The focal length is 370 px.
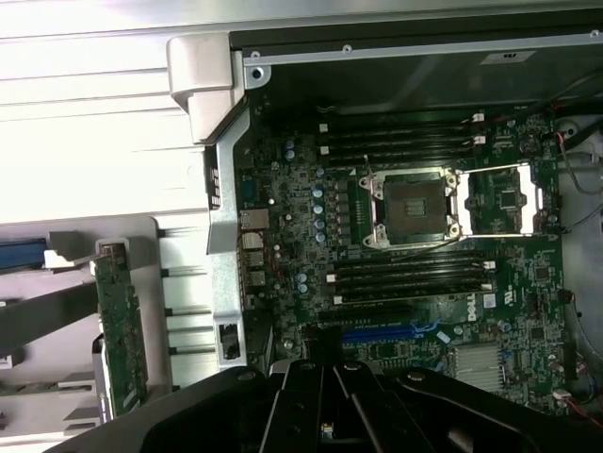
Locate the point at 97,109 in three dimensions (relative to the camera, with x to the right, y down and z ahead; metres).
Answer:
(-0.202, -0.122, 0.366)

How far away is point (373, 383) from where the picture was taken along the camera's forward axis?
10.1 centimetres

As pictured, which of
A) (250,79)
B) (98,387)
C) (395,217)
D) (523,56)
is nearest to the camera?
(250,79)

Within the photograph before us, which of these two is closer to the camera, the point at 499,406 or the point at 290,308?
the point at 499,406

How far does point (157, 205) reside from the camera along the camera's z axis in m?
0.369

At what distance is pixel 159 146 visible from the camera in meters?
0.367

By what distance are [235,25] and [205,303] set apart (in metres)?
0.276

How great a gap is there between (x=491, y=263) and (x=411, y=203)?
91 mm

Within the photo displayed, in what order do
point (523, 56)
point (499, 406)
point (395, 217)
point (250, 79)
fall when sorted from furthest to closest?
point (395, 217) → point (523, 56) → point (250, 79) → point (499, 406)

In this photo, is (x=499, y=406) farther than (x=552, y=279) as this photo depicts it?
No

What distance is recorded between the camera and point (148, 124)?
1.202ft

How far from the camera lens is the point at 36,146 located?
1.207 ft

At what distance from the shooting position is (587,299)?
37.2 cm

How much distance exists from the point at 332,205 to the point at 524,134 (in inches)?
7.79

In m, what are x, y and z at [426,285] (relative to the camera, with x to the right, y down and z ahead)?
(0.121, 0.052, 0.355)

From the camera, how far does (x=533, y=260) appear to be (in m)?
0.359

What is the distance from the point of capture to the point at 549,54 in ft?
0.803

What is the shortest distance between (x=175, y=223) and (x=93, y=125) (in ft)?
0.416

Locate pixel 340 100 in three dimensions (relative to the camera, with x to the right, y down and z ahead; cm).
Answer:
(3.4, -11.0, 31.3)

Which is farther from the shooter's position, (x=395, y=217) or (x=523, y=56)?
(x=395, y=217)

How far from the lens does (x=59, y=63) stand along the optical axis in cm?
36.5

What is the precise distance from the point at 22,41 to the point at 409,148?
39.5cm

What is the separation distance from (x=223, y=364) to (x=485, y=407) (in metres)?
0.150
